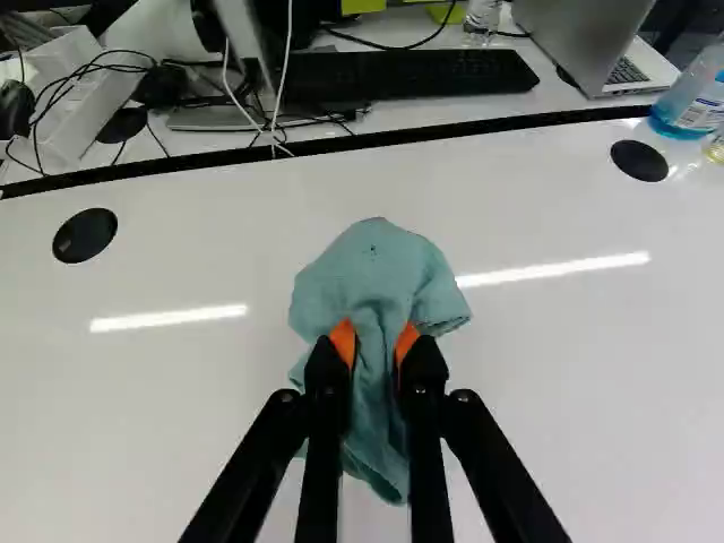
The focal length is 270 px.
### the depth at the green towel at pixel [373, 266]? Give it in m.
Approximately 0.140 metres

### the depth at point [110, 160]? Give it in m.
Approximately 0.410 metres

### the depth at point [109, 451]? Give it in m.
Approximately 0.254 metres

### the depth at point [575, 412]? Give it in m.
Approximately 0.271 metres

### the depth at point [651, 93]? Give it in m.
Approximately 0.474 metres

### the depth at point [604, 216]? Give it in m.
Approximately 0.371 metres

